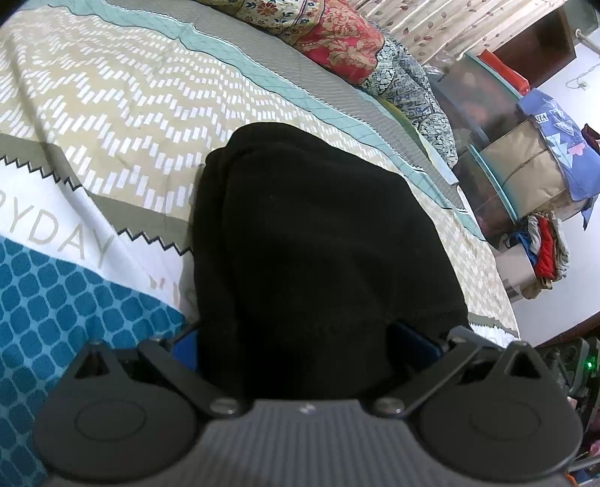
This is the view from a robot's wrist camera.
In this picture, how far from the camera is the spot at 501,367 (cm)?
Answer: Around 6.5 cm.
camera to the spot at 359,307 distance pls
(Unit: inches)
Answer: Around 4.6 in.
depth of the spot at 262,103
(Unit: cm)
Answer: Around 27.5 cm.
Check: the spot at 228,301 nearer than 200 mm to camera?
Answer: Yep.
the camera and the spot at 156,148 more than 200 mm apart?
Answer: Nope.
